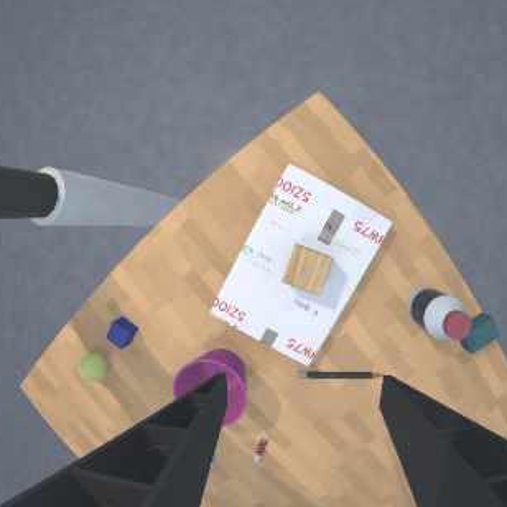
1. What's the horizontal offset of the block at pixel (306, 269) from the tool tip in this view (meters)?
0.013 meters right
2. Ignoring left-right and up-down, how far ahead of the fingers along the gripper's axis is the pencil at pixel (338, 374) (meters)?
0.268 meters
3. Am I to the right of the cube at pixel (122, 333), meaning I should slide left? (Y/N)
Y
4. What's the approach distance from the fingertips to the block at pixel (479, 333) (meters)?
0.238 meters
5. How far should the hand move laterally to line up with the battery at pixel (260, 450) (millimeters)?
45 millimeters left
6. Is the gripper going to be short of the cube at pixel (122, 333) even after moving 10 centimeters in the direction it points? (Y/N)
Y
